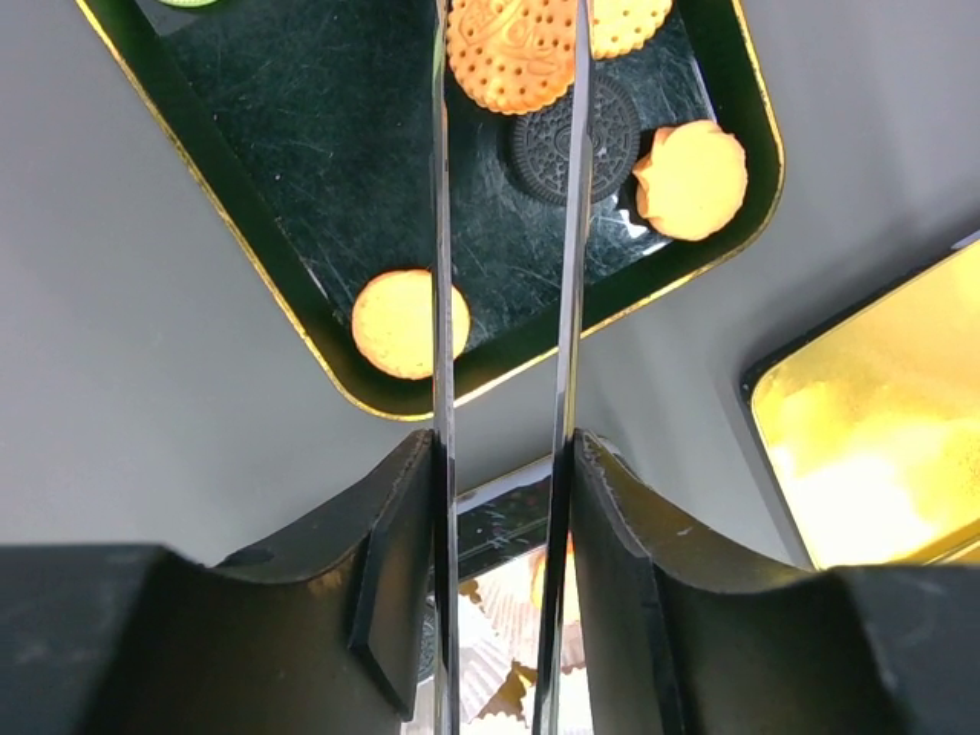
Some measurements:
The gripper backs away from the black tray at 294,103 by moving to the right.
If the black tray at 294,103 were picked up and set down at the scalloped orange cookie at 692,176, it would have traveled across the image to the right.
